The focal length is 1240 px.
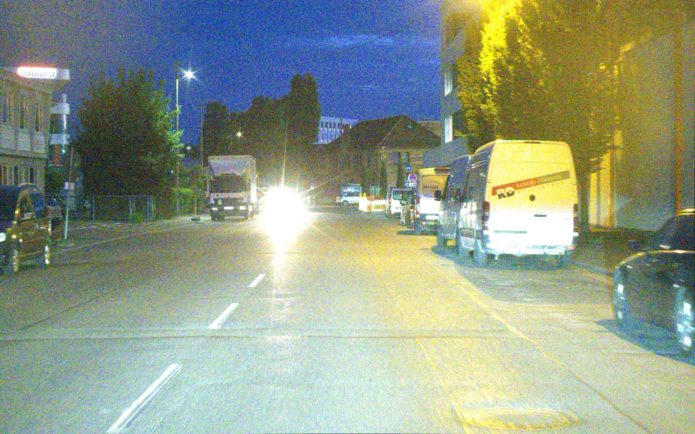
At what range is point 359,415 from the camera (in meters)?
8.25

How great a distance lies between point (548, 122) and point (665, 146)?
382cm

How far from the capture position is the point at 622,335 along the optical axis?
13338 mm

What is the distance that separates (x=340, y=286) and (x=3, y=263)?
7.91 m

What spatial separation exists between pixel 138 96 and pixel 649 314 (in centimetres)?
6385

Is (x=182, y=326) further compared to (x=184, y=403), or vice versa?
(x=182, y=326)

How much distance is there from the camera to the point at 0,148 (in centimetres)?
5334

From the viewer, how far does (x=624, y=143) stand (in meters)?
42.0

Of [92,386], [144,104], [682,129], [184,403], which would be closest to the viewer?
[184,403]

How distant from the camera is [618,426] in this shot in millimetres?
8028

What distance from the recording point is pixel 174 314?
15135 mm

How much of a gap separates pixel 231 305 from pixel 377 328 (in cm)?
300

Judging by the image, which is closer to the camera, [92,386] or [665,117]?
[92,386]

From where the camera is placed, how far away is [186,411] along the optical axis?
8494 millimetres

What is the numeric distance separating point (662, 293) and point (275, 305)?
5.65 meters

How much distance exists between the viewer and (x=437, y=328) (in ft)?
45.4

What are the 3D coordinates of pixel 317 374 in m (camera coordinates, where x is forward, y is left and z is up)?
(10.10, 0.23, -1.31)

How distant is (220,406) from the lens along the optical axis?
28.3ft

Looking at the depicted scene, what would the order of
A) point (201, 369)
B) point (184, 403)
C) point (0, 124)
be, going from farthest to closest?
1. point (0, 124)
2. point (201, 369)
3. point (184, 403)

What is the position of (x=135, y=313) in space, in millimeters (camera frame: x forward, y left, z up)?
(15238, 2575, -1237)

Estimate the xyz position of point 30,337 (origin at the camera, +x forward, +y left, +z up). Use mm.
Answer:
(12963, 3286, -1301)

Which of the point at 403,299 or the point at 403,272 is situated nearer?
the point at 403,299

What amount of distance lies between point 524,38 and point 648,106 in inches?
173
